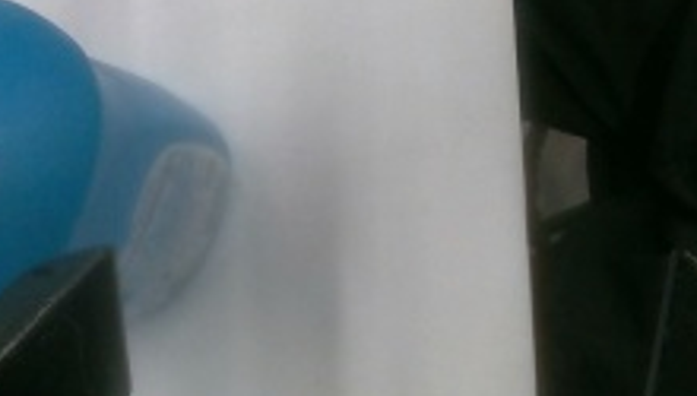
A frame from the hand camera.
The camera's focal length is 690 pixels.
(1) From where the camera sits, does the blue bottle at pixel (30, 121) lie nearer than the surface at (410, 134)? (Y/N)
Solution: Y
(2) From where the camera sits, does the surface at (144, 169) lie nearer than the surface at (267, 220)? (Y/N)
Solution: Y
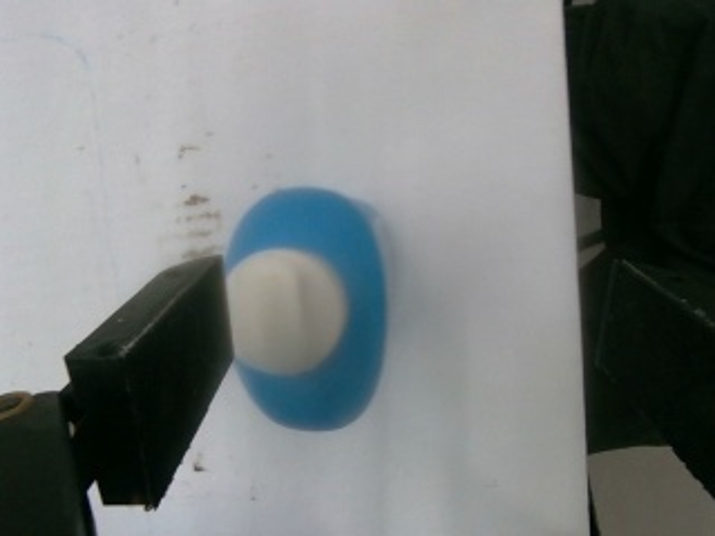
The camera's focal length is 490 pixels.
(3) From where the camera sits, does the white cap at pixel (287, 311) lie nearer than the surface at (354, 447)? (Y/N)
Solution: Y
(4) From where the camera sits, does the surface at (148, 300) lie nearer than the surface at (106, 202)? (Y/N)
Solution: Y
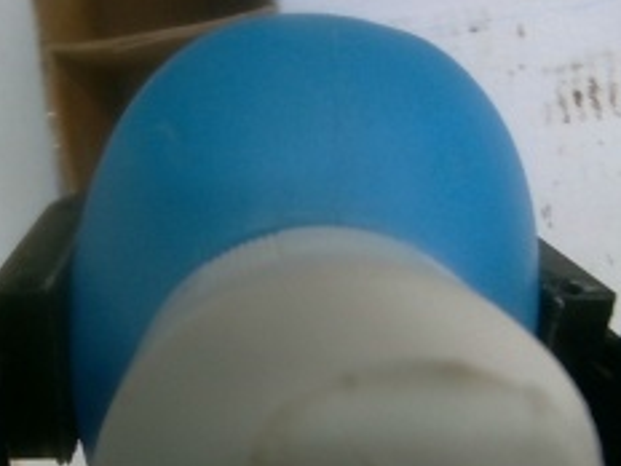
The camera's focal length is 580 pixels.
(5) From where the camera sits, does the white cap at pixel (351, 400) lie nearer than the surface at (20, 89)? (Y/N)
Solution: Y
(6) From where the camera sits, does the surface at (504, 17) lie nearer than the surface at (148, 175)? (Y/N)
Solution: N
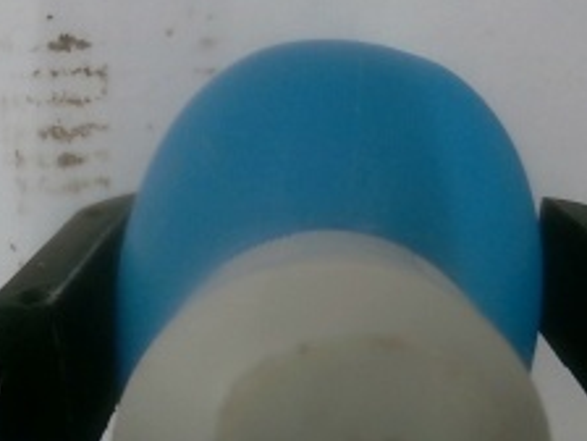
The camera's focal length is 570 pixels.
(7) From where the camera sits, does the surface at (357, 3) lie nearer than the surface at (17, 339)? (Y/N)
Solution: N
(8) From where the camera sits, does the surface at (40, 439) lie nearer than the surface at (583, 122)? (Y/N)
Solution: Y
